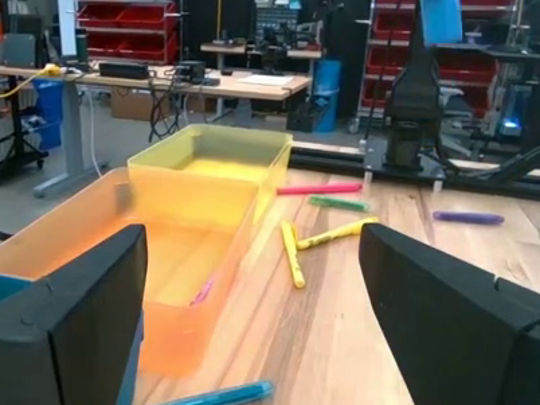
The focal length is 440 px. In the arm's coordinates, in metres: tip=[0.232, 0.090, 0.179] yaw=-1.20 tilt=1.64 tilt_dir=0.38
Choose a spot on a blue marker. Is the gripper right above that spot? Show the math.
Blue marker: pixel (251, 389)
Going straight down, the gripper lands: below the image
Error right in the image ≈ 0.018 m
Error up in the image ≈ 0.149 m
Image right, in the arm's axes = (cos(yaw), sin(yaw)) = (cos(-1.20), sin(-1.20)) = (0.362, -0.932)
Image up, in the arm's axes = (-sin(yaw), cos(yaw)) = (0.932, 0.362)
Move = error right · image right + error up · image up = 0.018 · (0.362, -0.932) + 0.149 · (0.932, 0.362) = (0.145, 0.037) m
Target = tip + move = (0.232, 0.090) + (0.145, 0.037) = (0.377, 0.127) m
Distance to move = √(0.145² + 0.037²) = 0.150 m
Lined up (within 0.02 m)? 0.150 ≥ 0.02, so no
